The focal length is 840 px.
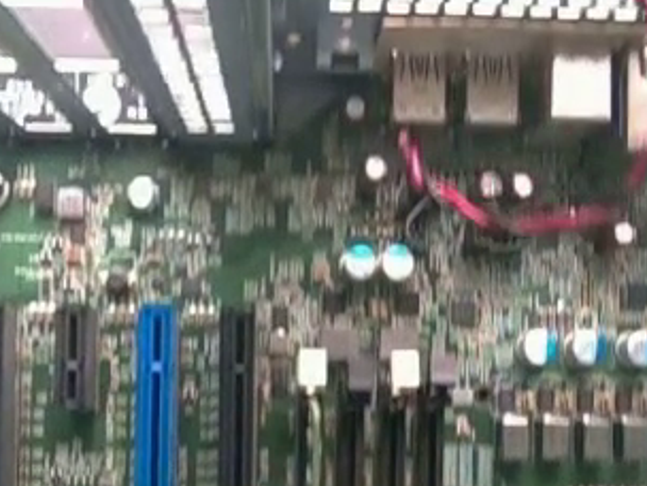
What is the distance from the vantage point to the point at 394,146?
0.727 ft

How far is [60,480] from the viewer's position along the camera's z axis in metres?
0.207

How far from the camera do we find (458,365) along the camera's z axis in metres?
0.216

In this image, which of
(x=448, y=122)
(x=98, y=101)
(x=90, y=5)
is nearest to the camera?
(x=90, y=5)

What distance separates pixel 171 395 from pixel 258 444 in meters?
0.026

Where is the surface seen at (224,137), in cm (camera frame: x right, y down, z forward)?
(-2.5, -2.6, 21.4)

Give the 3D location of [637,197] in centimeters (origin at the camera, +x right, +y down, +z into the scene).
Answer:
(8.2, -1.2, 22.4)

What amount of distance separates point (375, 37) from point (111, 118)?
0.216 ft

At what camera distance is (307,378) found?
19.4 centimetres

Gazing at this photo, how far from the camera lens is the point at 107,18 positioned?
136 millimetres

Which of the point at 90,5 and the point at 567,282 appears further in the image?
the point at 567,282

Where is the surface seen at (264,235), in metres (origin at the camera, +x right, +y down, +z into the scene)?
(-0.015, -0.002, 0.218)

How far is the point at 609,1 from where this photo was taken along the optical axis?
7.18 inches

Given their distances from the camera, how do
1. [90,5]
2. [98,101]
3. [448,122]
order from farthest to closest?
[448,122] > [98,101] > [90,5]

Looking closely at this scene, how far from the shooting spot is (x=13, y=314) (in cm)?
20.9

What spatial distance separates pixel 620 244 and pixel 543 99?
0.046m

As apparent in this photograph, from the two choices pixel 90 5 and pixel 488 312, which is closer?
pixel 90 5

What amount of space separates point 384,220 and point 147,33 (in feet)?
0.308

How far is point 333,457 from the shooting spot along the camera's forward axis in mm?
210

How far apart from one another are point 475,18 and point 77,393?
0.416ft

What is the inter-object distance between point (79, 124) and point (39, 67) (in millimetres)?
42

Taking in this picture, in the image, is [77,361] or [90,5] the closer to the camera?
[90,5]

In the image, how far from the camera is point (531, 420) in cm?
21.3
